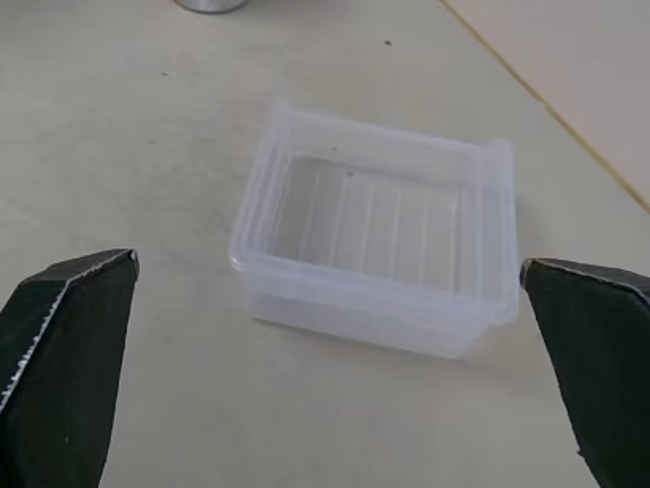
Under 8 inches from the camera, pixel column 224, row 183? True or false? False
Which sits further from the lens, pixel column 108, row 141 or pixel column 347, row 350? Pixel column 108, row 141
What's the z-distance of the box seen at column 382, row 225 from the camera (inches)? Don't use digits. Eleven inches
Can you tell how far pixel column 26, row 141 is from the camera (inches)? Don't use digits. Eleven inches
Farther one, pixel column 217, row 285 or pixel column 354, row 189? Pixel column 354, row 189
